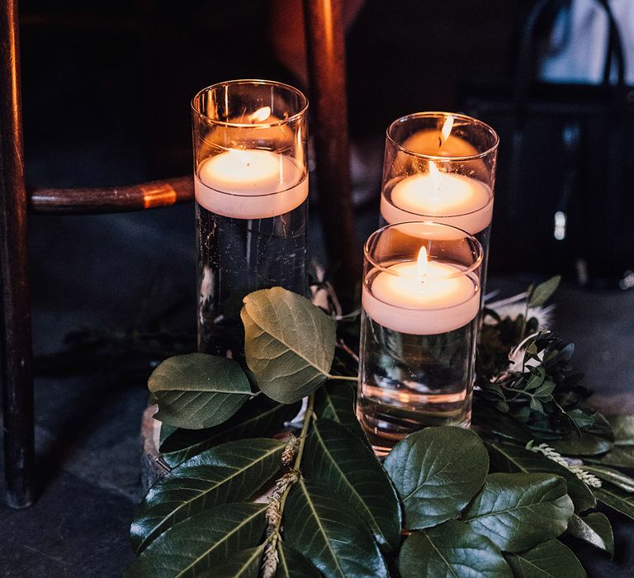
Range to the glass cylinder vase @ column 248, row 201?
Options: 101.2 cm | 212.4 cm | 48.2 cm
101.2 cm

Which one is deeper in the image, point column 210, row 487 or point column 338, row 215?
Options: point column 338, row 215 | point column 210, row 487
point column 338, row 215

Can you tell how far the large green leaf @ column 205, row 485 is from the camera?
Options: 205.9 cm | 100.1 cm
100.1 cm

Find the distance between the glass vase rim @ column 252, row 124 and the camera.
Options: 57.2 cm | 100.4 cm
100.4 cm

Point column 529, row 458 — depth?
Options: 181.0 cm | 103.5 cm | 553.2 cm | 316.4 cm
103.5 cm

